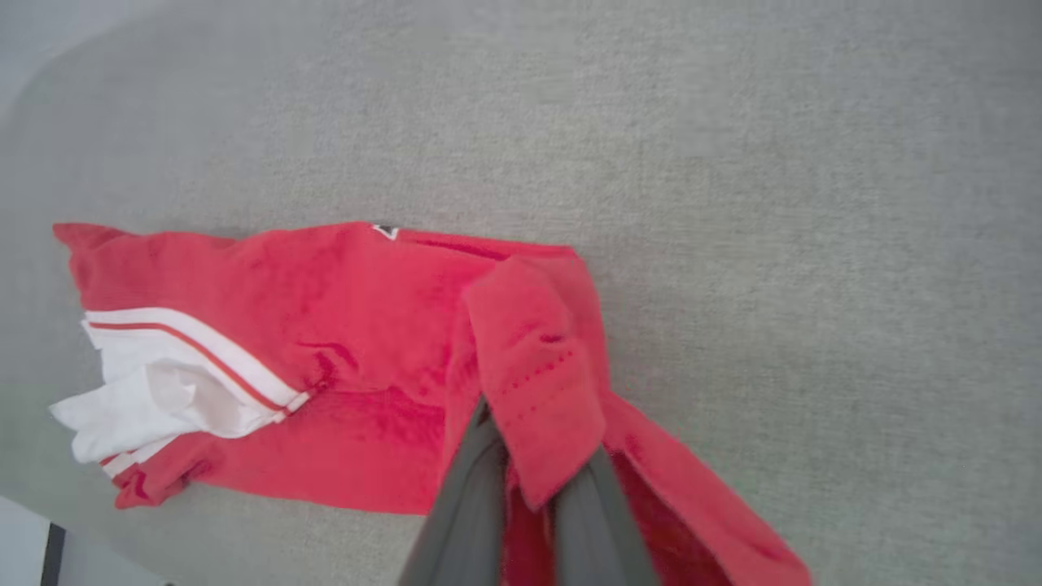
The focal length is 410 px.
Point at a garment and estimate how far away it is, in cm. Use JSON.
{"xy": [305, 347], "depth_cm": 19.1}
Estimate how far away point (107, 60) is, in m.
0.378
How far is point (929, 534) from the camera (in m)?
0.134
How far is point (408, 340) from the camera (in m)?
0.177
